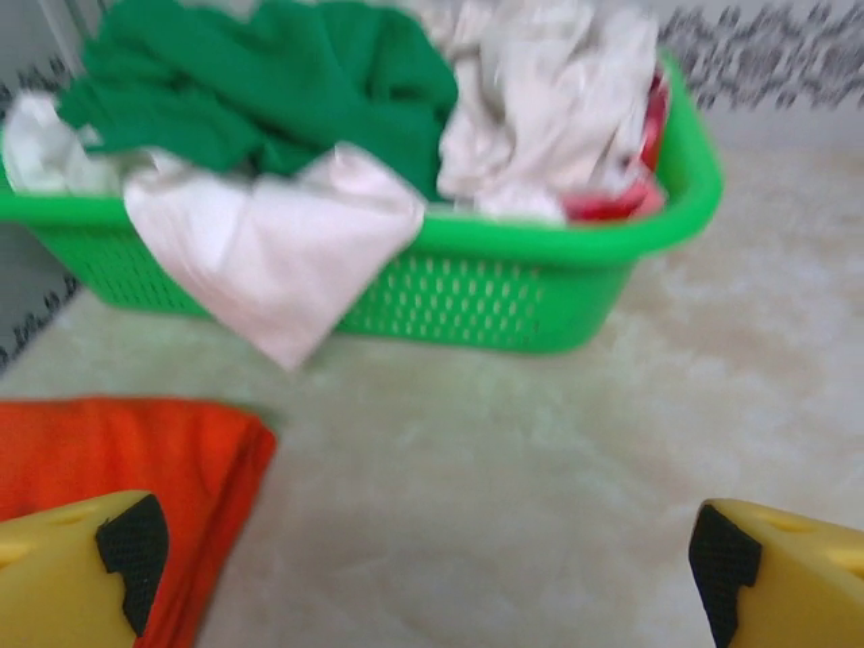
[request] TCP to the white cloth at pixel (274, 253), side/vertical/depth components?
(A) 0.056 meters to the right; 0.011 meters up; 0.118 meters forward (B) 0.056 meters to the left; 0.011 meters up; 0.118 meters forward
[reply] (B)
[request] quick check: the green basket at pixel (475, 282) left or right of the tool tip
(A) left (B) right
[reply] (B)
[request] Tool tip moves 0.1 meters along its heading. Still short of the green basket at pixel (475, 282) afterwards?
(A) Yes (B) No
[reply] (A)
